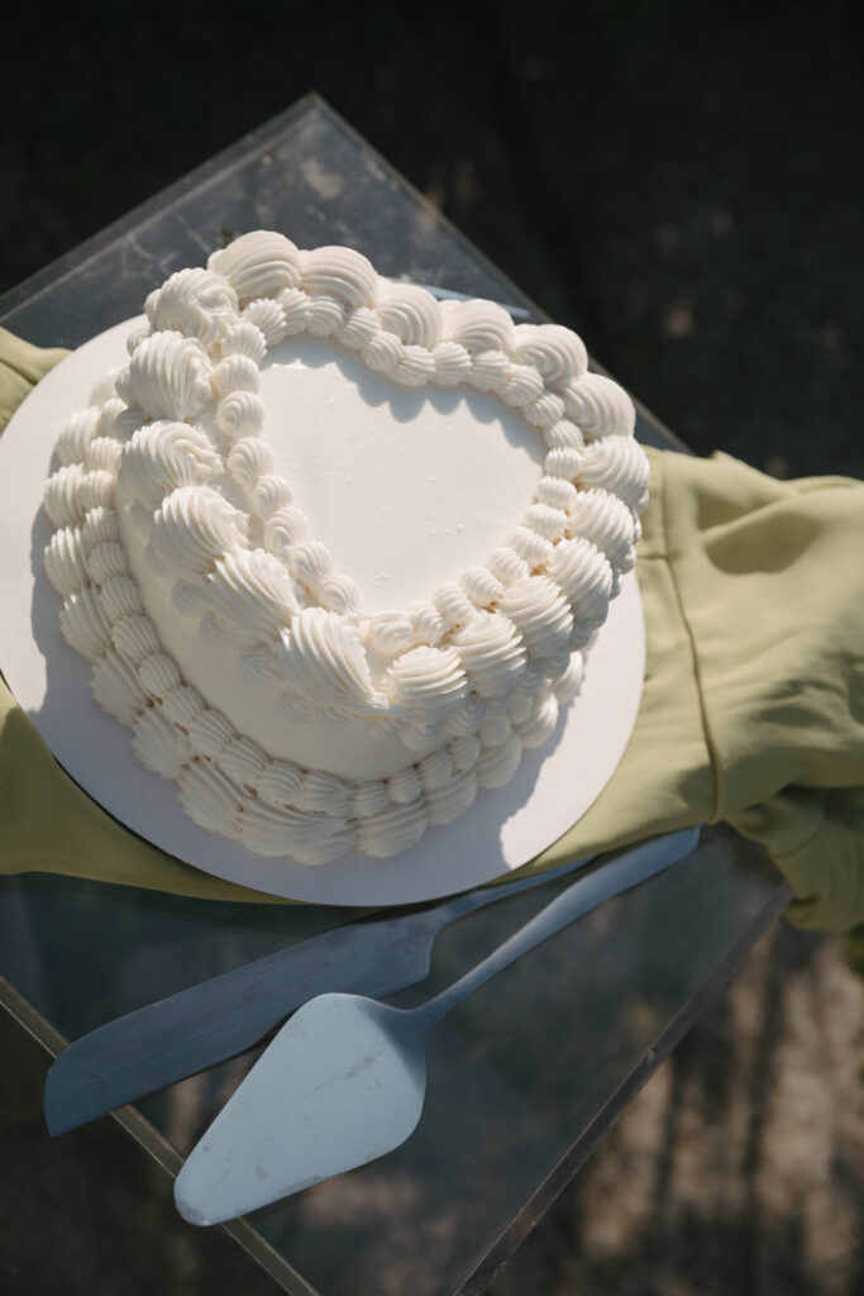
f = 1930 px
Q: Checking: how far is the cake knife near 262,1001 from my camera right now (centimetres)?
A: It's 77.3 centimetres away.
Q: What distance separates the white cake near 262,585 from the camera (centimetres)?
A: Depth: 69.3 centimetres.
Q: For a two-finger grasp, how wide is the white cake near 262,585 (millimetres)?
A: Something like 216 millimetres.
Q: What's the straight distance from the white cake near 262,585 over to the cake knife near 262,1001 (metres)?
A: Best guess: 0.182 metres.
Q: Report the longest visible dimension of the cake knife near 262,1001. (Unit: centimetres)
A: 28.1 centimetres or so.
